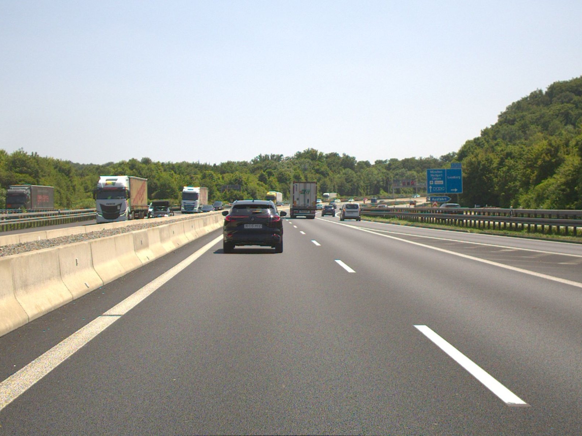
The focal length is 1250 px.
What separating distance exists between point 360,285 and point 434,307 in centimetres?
444

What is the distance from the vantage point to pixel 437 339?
537 inches

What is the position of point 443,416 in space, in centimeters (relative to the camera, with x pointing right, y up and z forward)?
(106, -138, 868)

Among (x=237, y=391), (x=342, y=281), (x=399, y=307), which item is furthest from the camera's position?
(x=342, y=281)

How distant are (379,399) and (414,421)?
809mm

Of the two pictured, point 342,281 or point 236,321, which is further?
point 342,281

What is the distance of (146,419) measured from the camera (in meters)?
8.58

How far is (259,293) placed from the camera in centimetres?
2001

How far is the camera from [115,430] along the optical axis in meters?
8.20

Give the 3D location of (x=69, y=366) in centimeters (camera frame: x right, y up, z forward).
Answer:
(-202, -134, 1132)

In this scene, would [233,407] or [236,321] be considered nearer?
[233,407]

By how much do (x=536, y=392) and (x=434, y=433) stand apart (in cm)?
199

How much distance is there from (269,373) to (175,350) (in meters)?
1.72

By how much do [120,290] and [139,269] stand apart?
5740 mm

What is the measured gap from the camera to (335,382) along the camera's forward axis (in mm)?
10415

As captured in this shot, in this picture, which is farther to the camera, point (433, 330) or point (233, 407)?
point (433, 330)

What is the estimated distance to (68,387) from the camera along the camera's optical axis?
32.8 feet

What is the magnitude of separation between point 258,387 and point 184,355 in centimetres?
213

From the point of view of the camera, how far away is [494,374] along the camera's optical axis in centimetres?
1094

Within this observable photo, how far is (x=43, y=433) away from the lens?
315 inches

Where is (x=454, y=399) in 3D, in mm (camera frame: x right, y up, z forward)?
(1265, -1398, 9659)

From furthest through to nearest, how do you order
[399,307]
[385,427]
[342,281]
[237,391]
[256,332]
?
[342,281], [399,307], [256,332], [237,391], [385,427]

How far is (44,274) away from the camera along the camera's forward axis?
1704cm
